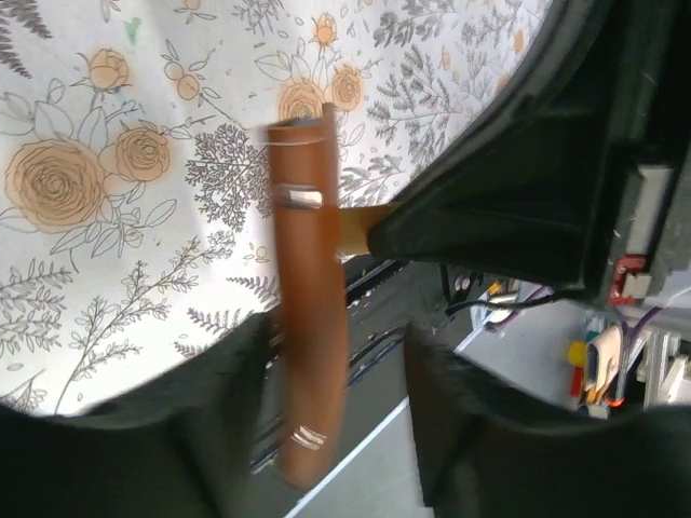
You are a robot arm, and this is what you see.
Let me check the distance from the spot at pixel x=186, y=301 to the spot at pixel x=464, y=277. I need it in mm. 279 millimetres.
Measure how far the spot at pixel x=120, y=310 and the spot at pixel x=402, y=68 are from each other. I need it in mm. 260 millimetres.
farther from camera: the spot at pixel x=464, y=277 or the spot at pixel x=215, y=159? The spot at pixel x=464, y=277.
Check whether the distance from the camera to the spot at pixel x=120, y=310 exceeds 560 millimetres. Reply YES or NO. NO.
Depth to the spot at pixel x=402, y=68, please. I need it in mm. 351 millimetres.
How far away does the spot at pixel x=184, y=356 sit from the point where this was shot? I need it in mm. 262 millimetres.
What's the depth to the spot at pixel x=202, y=288? I need it in mm. 263 millimetres.
please estimate depth for the spot at pixel x=186, y=301
I need it in mm. 257 millimetres.
